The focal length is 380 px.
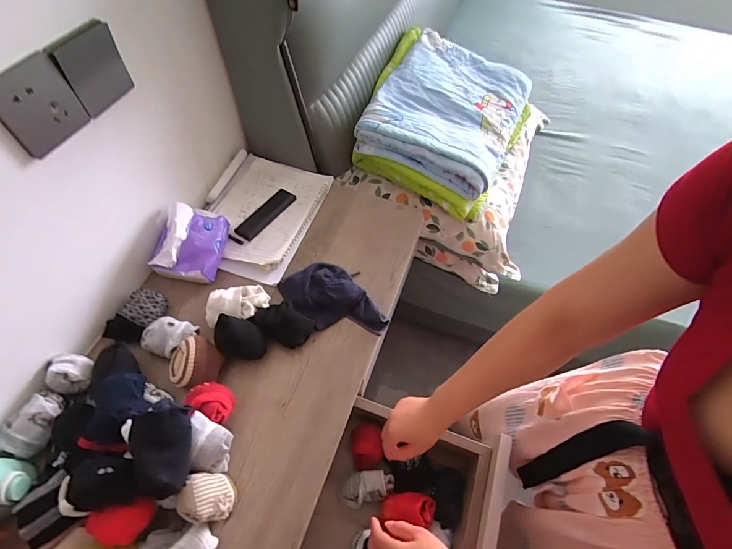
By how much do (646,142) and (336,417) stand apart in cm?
128.3

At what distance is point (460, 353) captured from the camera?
1272 mm

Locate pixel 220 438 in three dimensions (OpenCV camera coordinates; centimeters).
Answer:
(-18.9, 21.3, 48.6)

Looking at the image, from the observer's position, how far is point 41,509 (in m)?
0.446

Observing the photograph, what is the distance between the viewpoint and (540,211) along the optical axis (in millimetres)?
1070

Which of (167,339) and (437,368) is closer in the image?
(167,339)

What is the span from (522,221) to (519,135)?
22.8 cm

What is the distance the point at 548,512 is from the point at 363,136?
70.9 centimetres

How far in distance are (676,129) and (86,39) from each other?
155.5 cm

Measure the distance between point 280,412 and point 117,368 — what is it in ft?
0.779

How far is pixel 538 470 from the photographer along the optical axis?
21.50 inches

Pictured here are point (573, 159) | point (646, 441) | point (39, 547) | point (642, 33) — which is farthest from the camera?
point (642, 33)

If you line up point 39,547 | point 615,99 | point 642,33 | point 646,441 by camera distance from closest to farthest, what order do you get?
1. point 646,441
2. point 39,547
3. point 615,99
4. point 642,33

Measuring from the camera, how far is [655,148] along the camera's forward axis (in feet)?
3.846

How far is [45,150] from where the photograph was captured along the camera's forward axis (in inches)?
17.25

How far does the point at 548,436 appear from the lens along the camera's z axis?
20.01 inches

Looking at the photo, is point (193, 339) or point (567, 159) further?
point (567, 159)

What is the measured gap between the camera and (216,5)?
606mm

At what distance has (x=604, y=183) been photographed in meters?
1.120

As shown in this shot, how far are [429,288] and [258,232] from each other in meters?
0.501

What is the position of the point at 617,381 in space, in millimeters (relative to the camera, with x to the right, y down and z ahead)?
(310, 132, 462)

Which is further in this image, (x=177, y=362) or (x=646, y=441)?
(x=177, y=362)

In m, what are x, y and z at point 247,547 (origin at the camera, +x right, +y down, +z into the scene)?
(-0.150, 0.347, 0.477)
